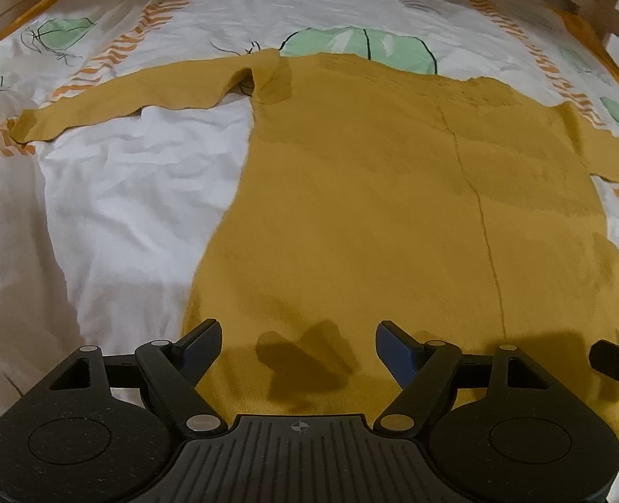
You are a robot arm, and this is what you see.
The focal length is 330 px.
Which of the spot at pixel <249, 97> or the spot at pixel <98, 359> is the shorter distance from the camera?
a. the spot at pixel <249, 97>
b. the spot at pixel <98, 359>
b
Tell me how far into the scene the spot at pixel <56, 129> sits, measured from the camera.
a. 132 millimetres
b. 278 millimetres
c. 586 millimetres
b
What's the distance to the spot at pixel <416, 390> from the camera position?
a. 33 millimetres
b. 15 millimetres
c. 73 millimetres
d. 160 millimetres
c
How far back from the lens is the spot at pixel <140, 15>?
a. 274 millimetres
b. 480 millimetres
b
